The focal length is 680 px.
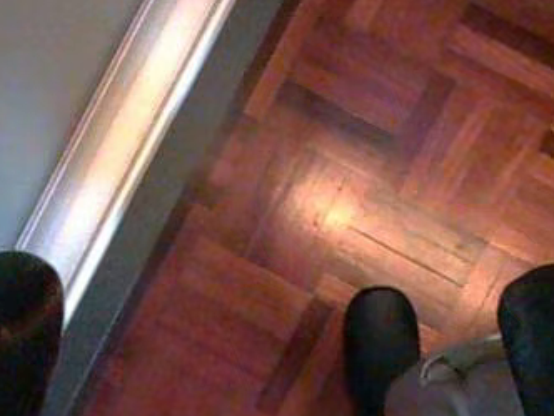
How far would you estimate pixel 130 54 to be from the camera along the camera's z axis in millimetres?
516

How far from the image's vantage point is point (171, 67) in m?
0.548

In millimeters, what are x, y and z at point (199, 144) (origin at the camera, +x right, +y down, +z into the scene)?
(-66, -52, 566)

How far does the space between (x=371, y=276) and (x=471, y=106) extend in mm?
187

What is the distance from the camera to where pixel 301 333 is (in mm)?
632

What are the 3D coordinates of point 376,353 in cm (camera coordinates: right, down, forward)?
(8.7, 13.0, 59.4)

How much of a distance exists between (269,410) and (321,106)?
292mm

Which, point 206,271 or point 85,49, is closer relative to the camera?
point 85,49

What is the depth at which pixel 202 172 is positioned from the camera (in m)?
0.641

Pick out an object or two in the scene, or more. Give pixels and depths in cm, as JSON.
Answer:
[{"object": "parquet floor", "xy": [362, 192], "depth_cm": 64.6}]

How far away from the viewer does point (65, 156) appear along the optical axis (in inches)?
19.56

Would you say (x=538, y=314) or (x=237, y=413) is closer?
(x=538, y=314)

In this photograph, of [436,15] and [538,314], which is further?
[436,15]

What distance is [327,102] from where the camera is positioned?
652 mm

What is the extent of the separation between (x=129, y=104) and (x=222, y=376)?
266mm

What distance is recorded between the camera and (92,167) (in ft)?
1.708

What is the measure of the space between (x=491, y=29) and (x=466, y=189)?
153 mm

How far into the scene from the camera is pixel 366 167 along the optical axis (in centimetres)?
64.8
